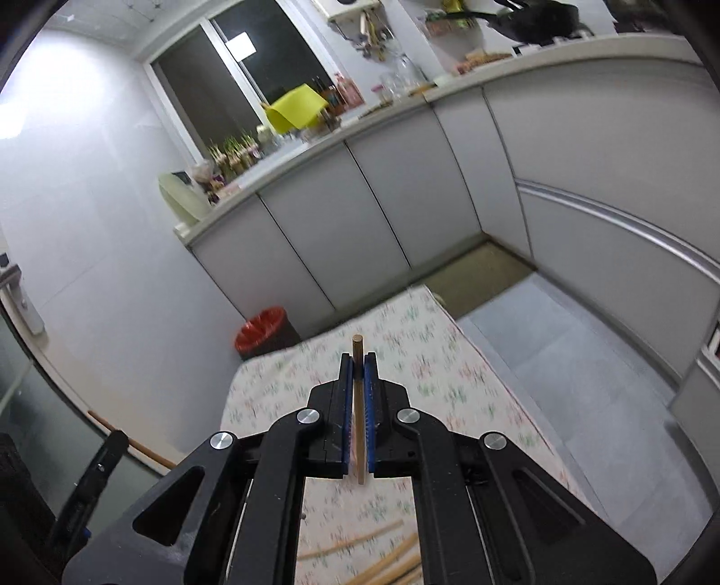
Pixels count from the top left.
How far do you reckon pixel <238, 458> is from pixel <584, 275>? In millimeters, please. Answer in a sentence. Pixel <584, 275> lies at a distance from pixel <238, 458> of about 921 mm.
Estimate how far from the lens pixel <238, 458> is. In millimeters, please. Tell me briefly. Pixel <238, 458> is at a depth of 63 mm.
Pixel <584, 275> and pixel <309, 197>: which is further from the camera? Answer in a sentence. In terms of distance to the camera, between pixel <584, 275> and pixel <309, 197> the larger belongs to pixel <309, 197>.
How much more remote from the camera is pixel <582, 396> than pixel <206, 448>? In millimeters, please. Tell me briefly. The range offset of pixel <582, 396> beyond pixel <206, 448> is 471 mm.
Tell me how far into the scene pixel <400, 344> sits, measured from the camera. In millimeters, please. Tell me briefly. Pixel <400, 344> is at a depth of 600 mm.
